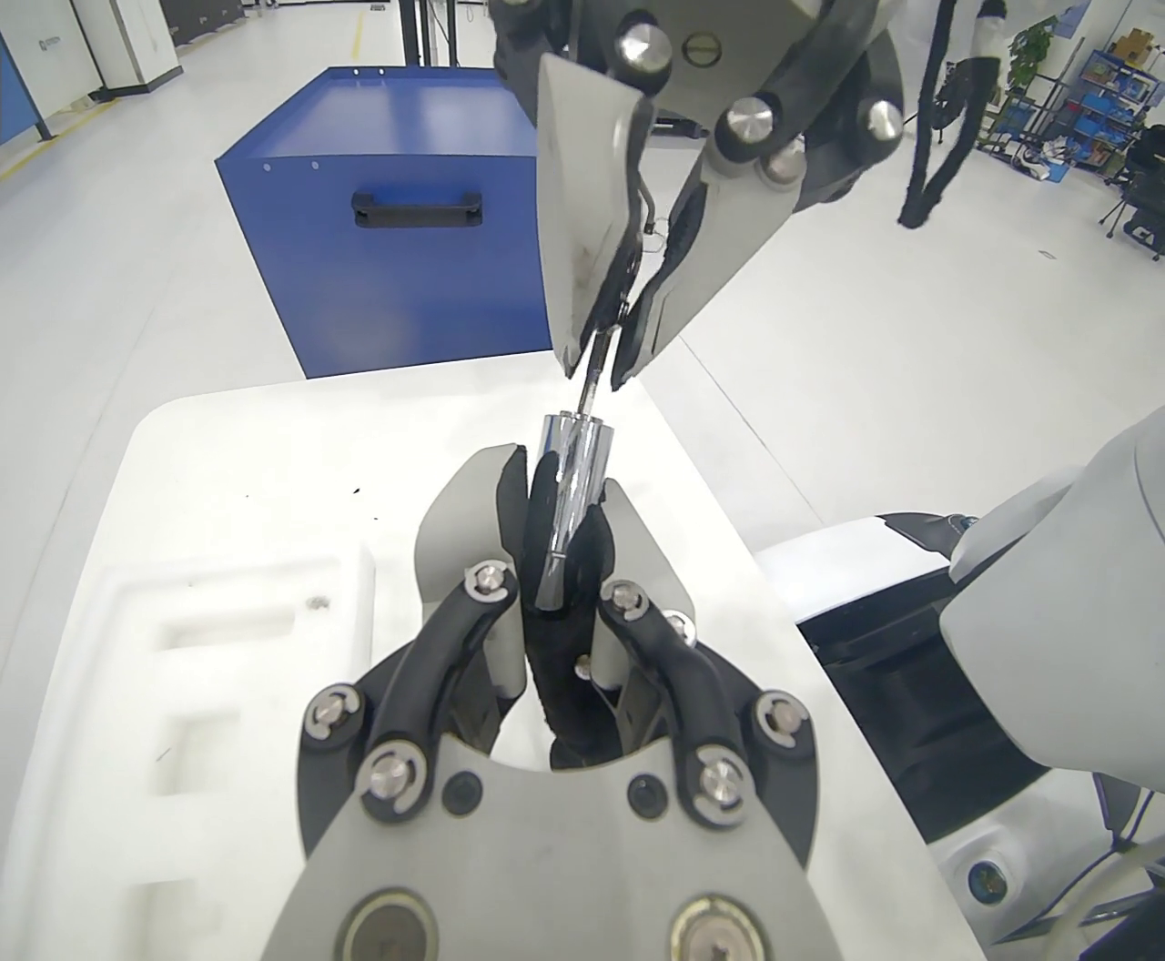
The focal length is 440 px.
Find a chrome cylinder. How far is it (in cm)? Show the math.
Pixel: (580, 439)
Endpoints: (548, 610), (581, 414)
Apparent size = √((581 − 548)² + (610 − 414)²) = 199 px
Real size ≈ 5.2 cm
Depth = focal length × real size / apparent size = 440 × 5.2 / 199 = 11.5 cm
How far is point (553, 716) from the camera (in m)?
0.118
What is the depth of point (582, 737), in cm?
11.7
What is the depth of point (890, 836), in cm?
27.6
